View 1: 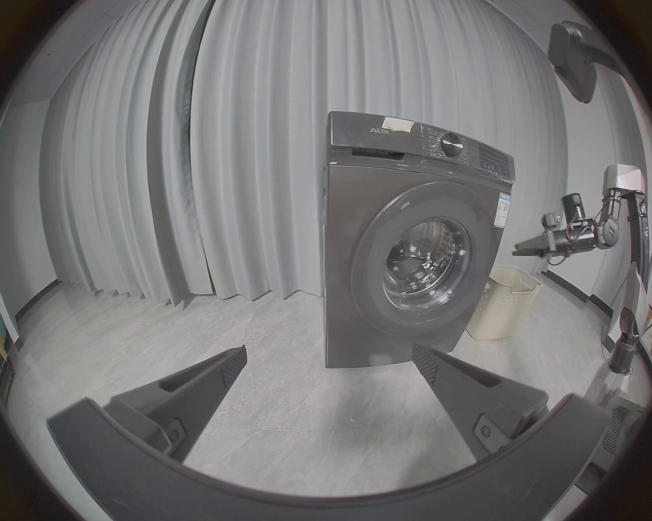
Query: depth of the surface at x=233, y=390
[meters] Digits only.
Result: 0.528
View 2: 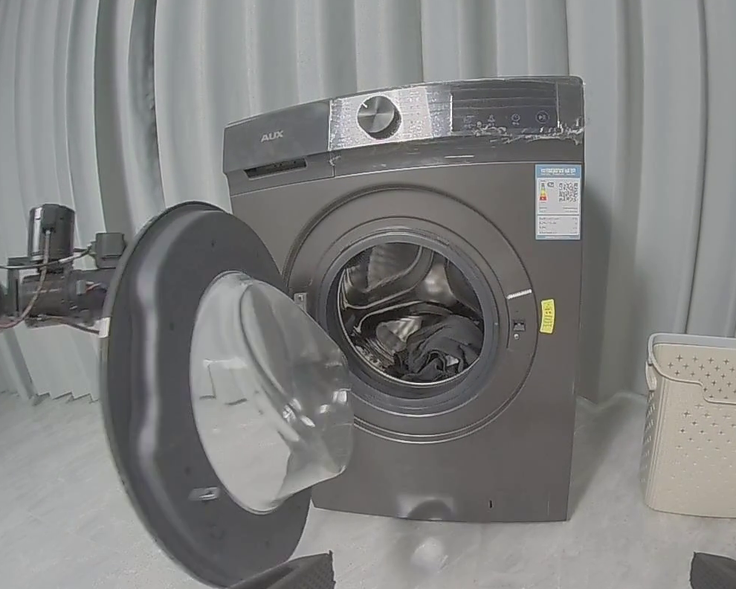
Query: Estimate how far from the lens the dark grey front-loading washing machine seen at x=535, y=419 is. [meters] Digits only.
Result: 0.602
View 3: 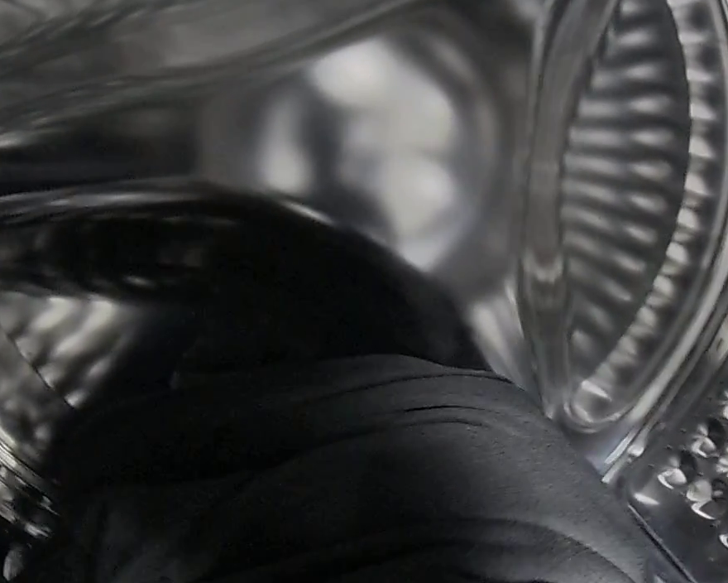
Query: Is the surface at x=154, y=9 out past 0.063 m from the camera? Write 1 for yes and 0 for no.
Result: 1
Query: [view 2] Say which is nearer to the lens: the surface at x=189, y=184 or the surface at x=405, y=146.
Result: surface at x=405, y=146
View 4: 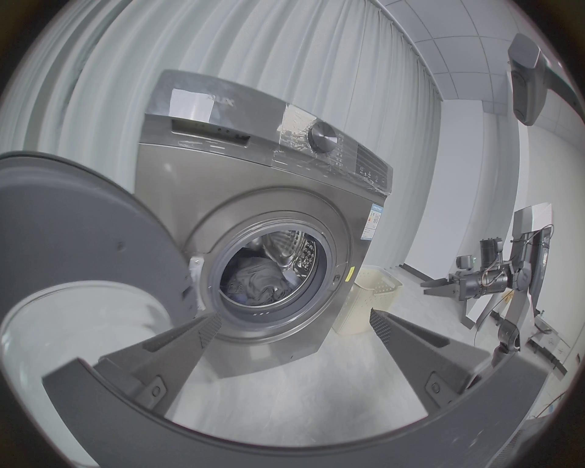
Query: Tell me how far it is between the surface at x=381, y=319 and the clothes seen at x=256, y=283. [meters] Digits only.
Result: 0.467
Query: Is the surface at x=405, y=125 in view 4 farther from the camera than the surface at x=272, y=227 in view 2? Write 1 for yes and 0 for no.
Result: 1
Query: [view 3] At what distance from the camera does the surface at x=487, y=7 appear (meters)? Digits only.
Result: 0.132
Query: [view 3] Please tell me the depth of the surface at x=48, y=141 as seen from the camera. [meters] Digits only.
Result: 0.127
